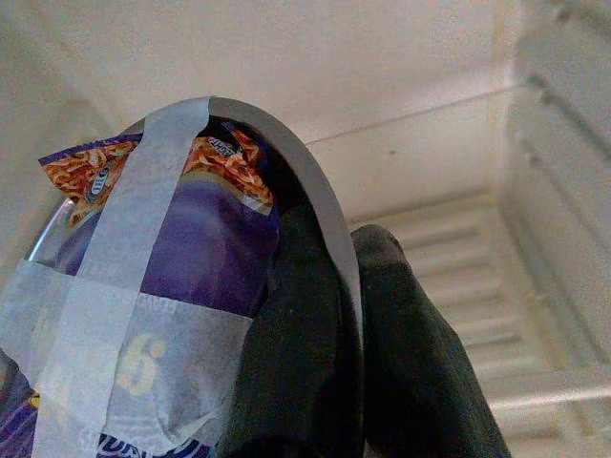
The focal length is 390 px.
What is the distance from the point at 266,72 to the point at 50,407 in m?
0.229

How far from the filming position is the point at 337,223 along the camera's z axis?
78mm

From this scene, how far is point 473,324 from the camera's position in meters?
0.317

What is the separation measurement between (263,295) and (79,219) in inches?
2.38

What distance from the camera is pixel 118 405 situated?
0.077m

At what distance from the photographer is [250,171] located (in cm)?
10.1

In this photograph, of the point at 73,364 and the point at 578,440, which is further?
the point at 578,440

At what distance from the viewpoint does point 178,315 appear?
0.082 metres

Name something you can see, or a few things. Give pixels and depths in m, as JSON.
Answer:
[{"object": "container", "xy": [161, 286], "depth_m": 0.084}]

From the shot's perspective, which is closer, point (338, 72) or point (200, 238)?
point (200, 238)

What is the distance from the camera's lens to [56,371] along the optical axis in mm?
86

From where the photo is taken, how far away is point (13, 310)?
11.5 cm

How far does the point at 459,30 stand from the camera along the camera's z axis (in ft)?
0.783

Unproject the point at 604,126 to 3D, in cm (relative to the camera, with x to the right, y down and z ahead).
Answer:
(15.7, -5.1, 20.0)

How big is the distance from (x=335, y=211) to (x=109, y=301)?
5.4 cm

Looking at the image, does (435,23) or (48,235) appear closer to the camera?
(48,235)

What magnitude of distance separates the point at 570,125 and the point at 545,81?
1.31 inches

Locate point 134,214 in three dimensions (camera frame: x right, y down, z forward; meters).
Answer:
(-0.042, -0.002, 0.096)
